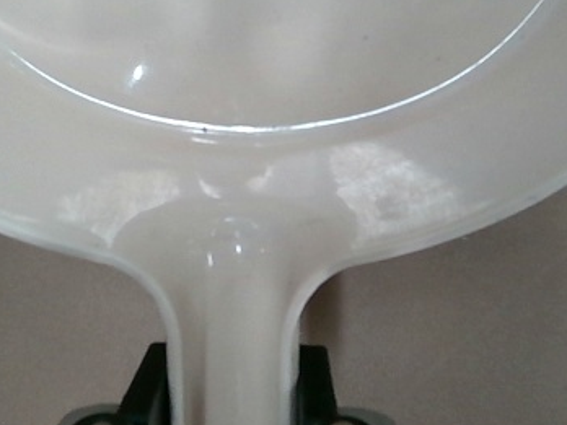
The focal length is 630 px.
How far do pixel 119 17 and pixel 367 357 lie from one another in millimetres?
136

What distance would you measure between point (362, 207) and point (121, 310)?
0.098 m

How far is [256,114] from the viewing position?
7.26 inches

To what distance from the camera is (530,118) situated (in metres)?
0.154

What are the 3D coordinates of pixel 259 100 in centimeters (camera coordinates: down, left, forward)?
(-3.3, 0.7, 18.4)

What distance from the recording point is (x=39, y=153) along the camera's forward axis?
15.9cm

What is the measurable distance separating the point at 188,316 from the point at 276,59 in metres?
0.078

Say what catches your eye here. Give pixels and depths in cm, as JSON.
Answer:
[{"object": "beige dustpan", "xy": [238, 13], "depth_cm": 17.6}]

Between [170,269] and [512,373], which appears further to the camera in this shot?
[512,373]

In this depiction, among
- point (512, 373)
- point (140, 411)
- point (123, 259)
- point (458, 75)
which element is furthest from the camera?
point (512, 373)

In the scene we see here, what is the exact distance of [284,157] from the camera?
0.578 ft

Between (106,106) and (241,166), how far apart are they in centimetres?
4.4

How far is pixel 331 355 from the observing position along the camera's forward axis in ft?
0.720

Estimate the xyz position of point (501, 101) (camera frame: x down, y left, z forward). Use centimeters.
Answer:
(-2.9, -5.6, 16.2)

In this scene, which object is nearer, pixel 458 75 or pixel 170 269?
pixel 170 269

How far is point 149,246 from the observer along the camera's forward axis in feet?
0.511

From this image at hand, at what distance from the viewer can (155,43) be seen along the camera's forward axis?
0.179 meters

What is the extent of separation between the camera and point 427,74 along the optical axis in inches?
6.96
